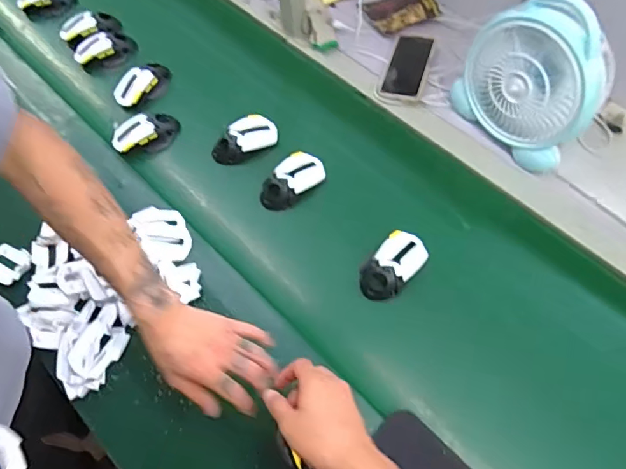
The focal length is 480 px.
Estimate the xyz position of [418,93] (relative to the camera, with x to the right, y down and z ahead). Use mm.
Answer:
(195, -261, 887)

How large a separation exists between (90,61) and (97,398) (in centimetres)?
68.4

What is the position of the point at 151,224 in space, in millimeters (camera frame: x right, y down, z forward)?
(-266, -16, 789)

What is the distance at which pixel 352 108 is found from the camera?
2.744 feet

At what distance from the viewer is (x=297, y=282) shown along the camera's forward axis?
77.7 cm

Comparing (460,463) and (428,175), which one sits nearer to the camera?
(460,463)

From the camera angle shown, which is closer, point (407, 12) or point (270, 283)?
point (270, 283)

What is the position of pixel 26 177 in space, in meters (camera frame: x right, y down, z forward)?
(-0.298, -0.060, 0.497)

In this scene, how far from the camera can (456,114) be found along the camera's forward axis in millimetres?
868

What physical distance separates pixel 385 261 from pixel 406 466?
28.0cm

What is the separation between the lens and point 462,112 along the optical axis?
85.7 cm

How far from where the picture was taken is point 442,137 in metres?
0.89

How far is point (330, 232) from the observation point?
31.26 inches

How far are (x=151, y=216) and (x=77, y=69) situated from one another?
0.46m

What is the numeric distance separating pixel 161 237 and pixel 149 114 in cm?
26.0

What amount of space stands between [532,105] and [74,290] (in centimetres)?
76.8

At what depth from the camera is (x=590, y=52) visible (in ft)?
2.10

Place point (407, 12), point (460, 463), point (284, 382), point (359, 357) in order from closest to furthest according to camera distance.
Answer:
point (284, 382)
point (460, 463)
point (359, 357)
point (407, 12)

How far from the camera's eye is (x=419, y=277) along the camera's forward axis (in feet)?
2.50

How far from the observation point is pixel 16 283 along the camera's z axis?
78.1cm

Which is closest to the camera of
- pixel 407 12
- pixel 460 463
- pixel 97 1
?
pixel 460 463

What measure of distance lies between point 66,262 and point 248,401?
420mm

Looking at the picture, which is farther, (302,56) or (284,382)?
(302,56)
